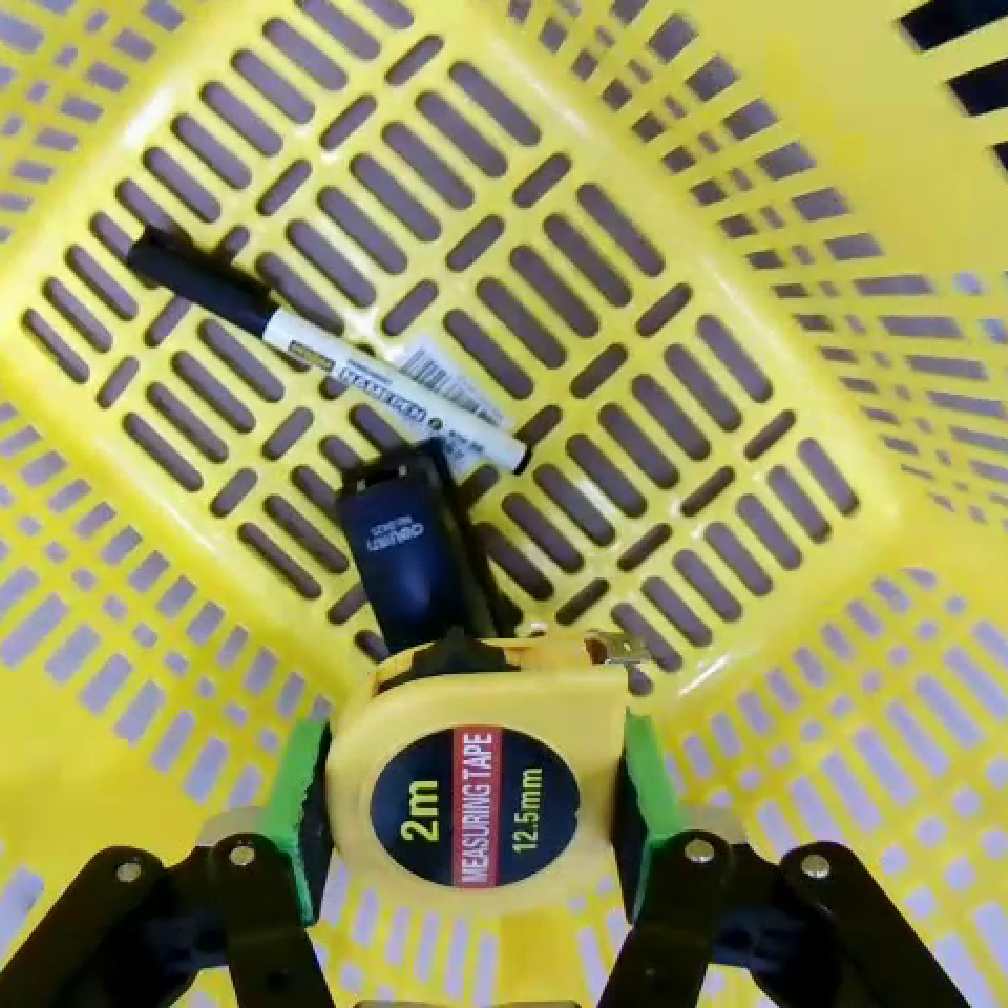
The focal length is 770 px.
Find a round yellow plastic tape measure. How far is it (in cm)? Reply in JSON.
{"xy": [471, 778], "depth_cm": 12.2}
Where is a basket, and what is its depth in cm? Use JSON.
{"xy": [784, 263], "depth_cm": 18.4}
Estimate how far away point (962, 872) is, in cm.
14.6
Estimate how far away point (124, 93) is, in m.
0.189
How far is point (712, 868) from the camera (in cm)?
9.4
